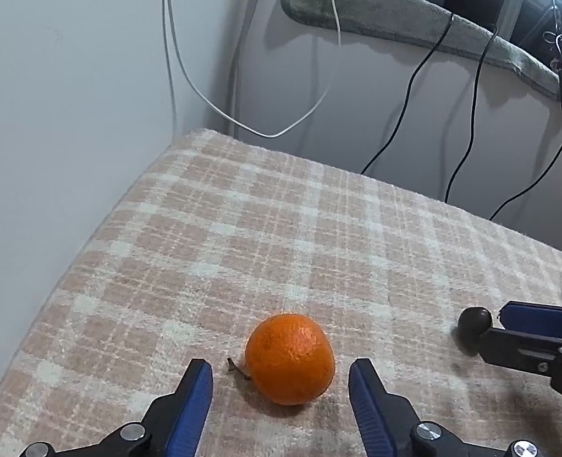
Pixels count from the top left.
The distance between the lens and the round orange mandarin seen at <291, 358> is eleven centimetres.
The distance between the lens and the spot at <69, 69> is twelve centimetres.
The distance between the lens and the spot at <197, 264> is eighteen centimetres.
The distance between the lens and the spot at <169, 76> is twenty-four centimetres.
The distance between the lens and the spot at <203, 305> is sixteen centimetres.
The distance between the lens and the spot at <73, 91> is thirteen centimetres.
The distance from the spot at <517, 141> to the round orange mandarin seen at <291, 358> is fifty centimetres.
Seen from the camera, the spot at <517, 141> lies at a depth of forty-one centimetres.
